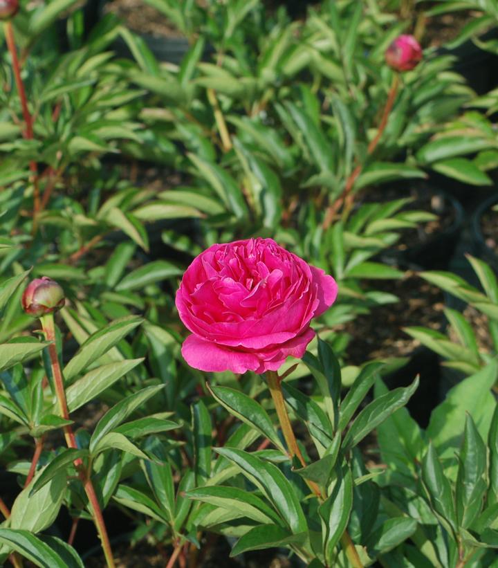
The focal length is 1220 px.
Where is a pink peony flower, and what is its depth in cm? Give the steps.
Location: (250, 306)
Edge pixels: (187, 326), (332, 278)
Apparent span = sqrt((332 - 187)**2 + (326 - 278)**2) = 153 px
Physical span ~ 9.9 cm
Distance = focal length * physical span / apparent span = 1220 * 9.9 / 153 = 78.9 cm
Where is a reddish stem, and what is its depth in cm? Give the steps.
Location: (23, 107)
Edge pixels: (8, 20), (34, 215)
Apparent span = sqrt((34 - 8)**2 + (215 - 20)**2) = 197 px
Physical span ~ 20.9 cm
Distance = focal length * physical span / apparent span = 1220 * 20.9 / 197 = 129.4 cm
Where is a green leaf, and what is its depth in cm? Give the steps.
Location: (471, 475)
Edge pixels: (468, 526), (471, 417)
Apparent span = sqrt((471 - 468)**2 + (526 - 417)**2) = 109 px
Physical span ~ 8.1 cm
Distance = focal length * physical span / apparent span = 1220 * 8.1 / 109 = 90.7 cm
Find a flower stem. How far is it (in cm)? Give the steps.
Location: (71, 437)
Edge pixels: (42, 317), (111, 566)
Apparent span = sqrt((111 - 42)**2 + (566 - 317)**2) = 258 px
Physical span ~ 19.2 cm
Distance = focal length * physical span / apparent span = 1220 * 19.2 / 258 = 90.8 cm
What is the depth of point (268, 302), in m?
0.78
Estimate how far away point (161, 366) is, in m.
1.10
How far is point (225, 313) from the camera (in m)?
0.78
